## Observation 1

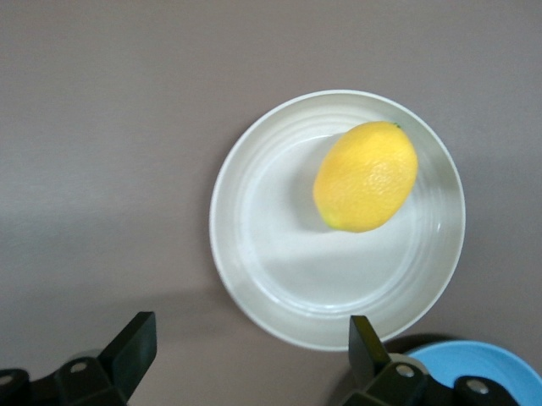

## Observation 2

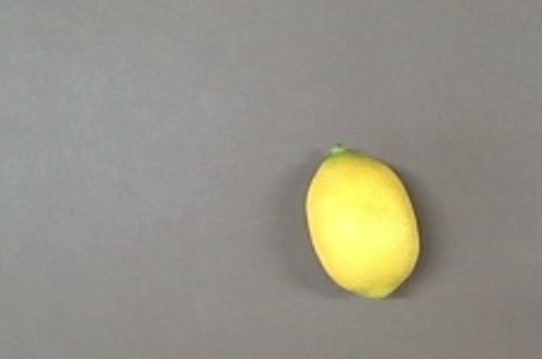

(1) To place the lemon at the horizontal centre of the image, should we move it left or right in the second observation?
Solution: left
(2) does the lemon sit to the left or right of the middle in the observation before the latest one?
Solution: right
